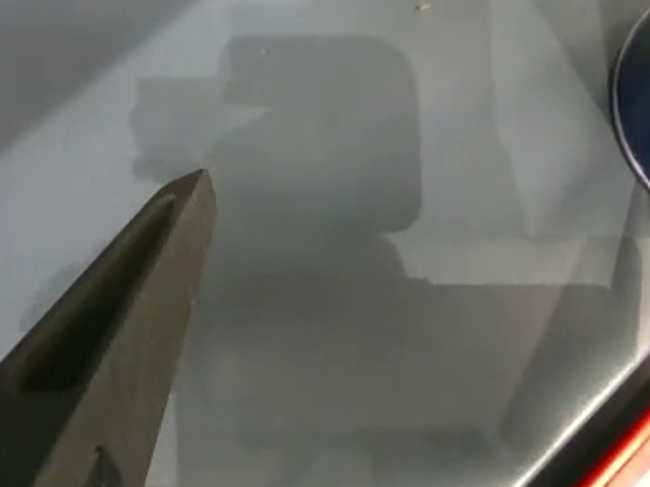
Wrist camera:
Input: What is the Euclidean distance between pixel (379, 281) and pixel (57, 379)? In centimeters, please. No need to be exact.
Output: 8
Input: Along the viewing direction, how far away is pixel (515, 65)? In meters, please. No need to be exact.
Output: 0.15
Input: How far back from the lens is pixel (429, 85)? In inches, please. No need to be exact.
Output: 6
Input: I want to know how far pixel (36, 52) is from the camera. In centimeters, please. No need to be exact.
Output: 17
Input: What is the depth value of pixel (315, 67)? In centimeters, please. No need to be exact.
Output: 16
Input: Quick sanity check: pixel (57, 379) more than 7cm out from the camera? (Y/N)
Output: Y
